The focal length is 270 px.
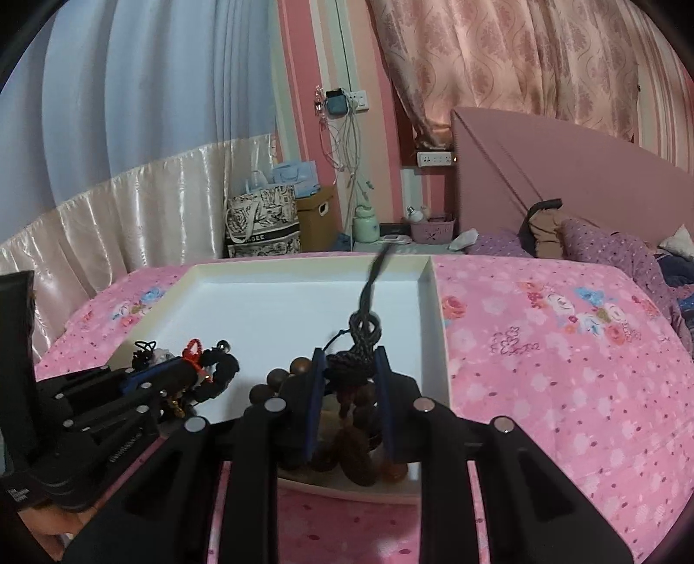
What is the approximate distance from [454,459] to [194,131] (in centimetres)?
83.9

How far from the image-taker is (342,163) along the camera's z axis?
1108 millimetres

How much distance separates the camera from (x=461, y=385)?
18.1 centimetres

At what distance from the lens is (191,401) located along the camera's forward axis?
0.604 feet

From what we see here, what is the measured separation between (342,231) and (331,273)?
0.98m

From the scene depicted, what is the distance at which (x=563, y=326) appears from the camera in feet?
0.63

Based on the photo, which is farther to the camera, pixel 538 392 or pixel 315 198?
pixel 315 198

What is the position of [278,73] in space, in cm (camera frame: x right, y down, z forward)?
(-31.3, -96.2, 89.9)

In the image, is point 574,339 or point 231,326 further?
point 231,326

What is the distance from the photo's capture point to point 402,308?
0.879 ft

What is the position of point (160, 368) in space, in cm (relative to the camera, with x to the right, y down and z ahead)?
(-12.8, 5.7, 14.4)

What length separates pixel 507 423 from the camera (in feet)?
0.21

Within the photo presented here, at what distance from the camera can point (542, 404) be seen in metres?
0.14

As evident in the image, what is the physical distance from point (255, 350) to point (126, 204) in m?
0.58

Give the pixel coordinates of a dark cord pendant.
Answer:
(361, 330)

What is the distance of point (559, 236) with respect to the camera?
748 millimetres

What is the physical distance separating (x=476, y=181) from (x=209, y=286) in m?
0.98
